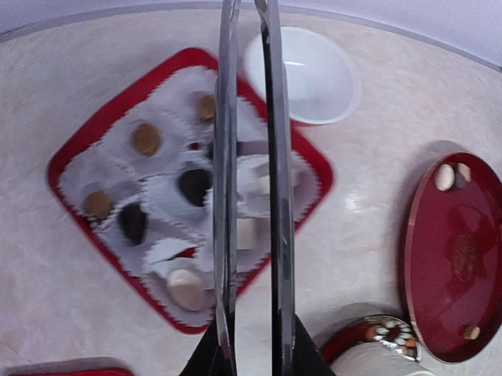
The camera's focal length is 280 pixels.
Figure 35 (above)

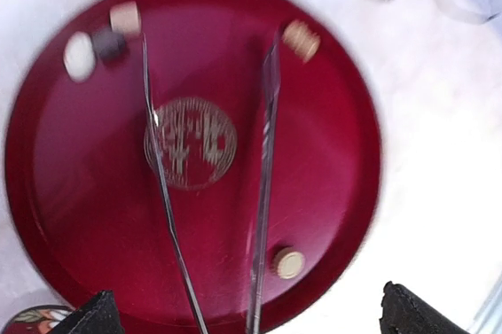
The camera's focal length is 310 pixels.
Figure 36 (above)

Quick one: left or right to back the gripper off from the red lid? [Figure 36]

right

